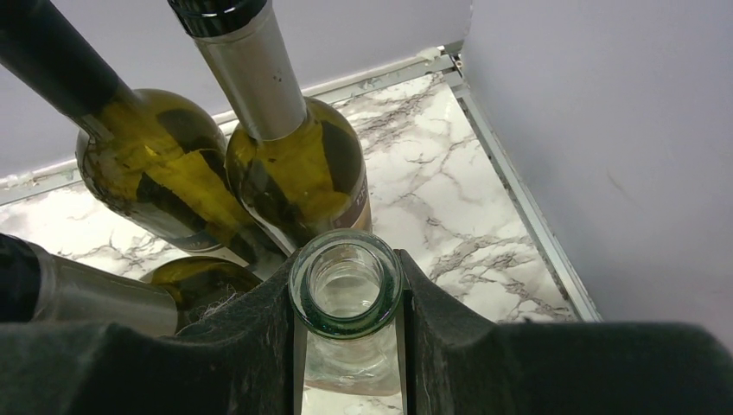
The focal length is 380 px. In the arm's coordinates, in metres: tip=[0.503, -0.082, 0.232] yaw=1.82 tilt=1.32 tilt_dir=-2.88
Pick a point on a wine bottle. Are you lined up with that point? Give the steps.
Wine bottle: pixel (54, 290)
Where the gripper would land, going straight down: (355, 257)
Gap right in the picture ≈ -0.061 m
Gap up in the picture ≈ -0.027 m
Picture right, in the arm's axes = (cos(yaw), sin(yaw)) = (cos(1.82), sin(1.82)) = (-0.247, 0.969)
Picture up, in the arm's axes = (-sin(yaw), cos(yaw)) = (-0.969, -0.247)
Move = gap right × picture right + gap up × picture up = -0.061 × (-0.247, 0.969) + (-0.027) × (-0.969, -0.247) = (0.041, -0.052) m
Target = tip + move = (0.503, -0.082) + (0.041, -0.052) = (0.544, -0.134) m
Length of the move = √(0.041² + (-0.052)²) = 0.066 m
Lined up (within 0.02 m)? 0.066 ≥ 0.02, so no
